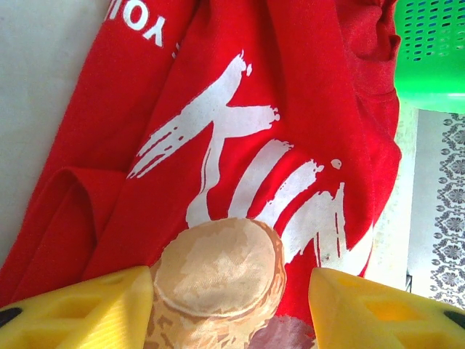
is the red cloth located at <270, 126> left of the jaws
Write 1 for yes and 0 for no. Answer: 0
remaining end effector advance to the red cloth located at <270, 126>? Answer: 69 mm.
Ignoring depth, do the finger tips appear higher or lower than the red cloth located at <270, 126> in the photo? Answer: Lower.
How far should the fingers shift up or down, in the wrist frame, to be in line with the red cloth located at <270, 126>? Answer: Up by 32 mm.
